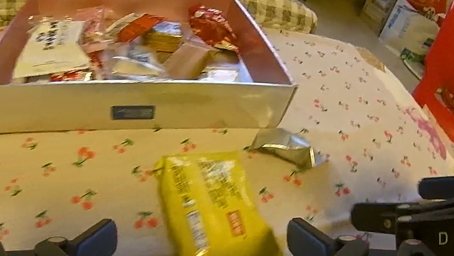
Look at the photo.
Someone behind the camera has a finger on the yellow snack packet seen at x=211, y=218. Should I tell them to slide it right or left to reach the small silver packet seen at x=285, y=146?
Right

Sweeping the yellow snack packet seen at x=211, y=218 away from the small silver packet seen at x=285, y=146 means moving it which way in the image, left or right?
Left

